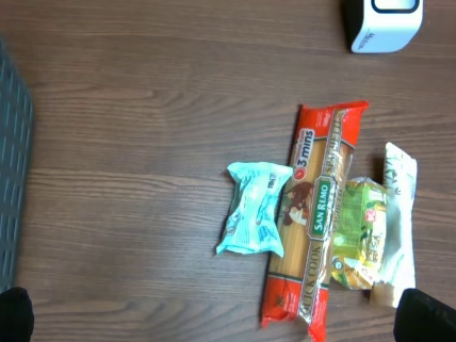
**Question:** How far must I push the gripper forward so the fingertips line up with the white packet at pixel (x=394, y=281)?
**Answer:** 25.2 cm.

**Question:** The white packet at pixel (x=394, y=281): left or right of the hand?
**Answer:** Right.

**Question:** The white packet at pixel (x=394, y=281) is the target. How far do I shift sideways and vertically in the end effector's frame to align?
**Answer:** Right: 22.5 cm; down: 21.6 cm.

